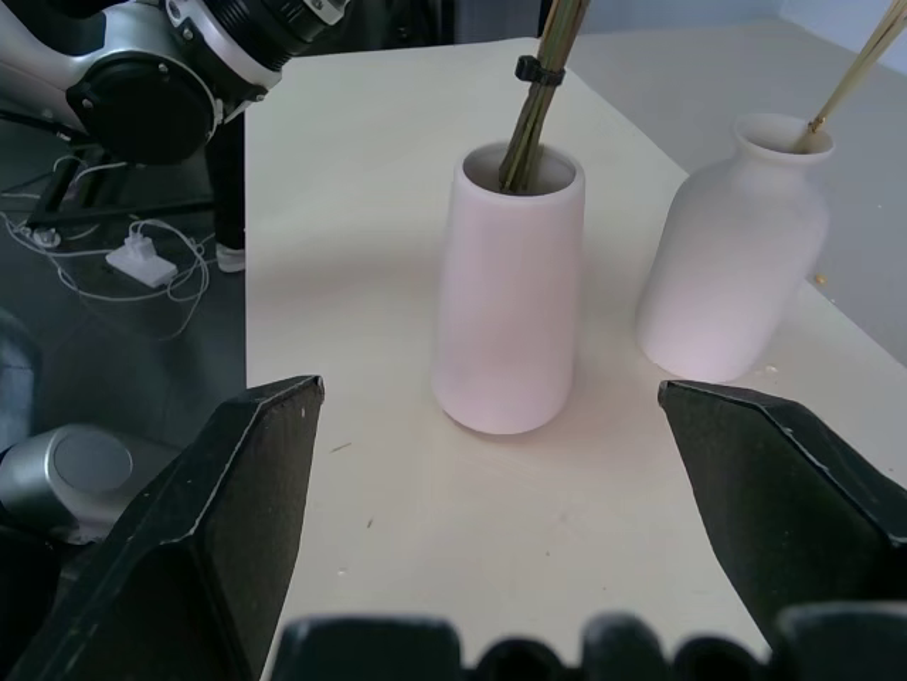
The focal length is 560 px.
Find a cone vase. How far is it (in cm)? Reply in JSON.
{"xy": [508, 290], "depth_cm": 24.4}
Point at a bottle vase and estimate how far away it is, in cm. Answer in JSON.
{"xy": [729, 257], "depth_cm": 27.6}
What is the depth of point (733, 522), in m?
0.081
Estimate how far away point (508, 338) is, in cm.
26.0
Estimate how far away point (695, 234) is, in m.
0.280
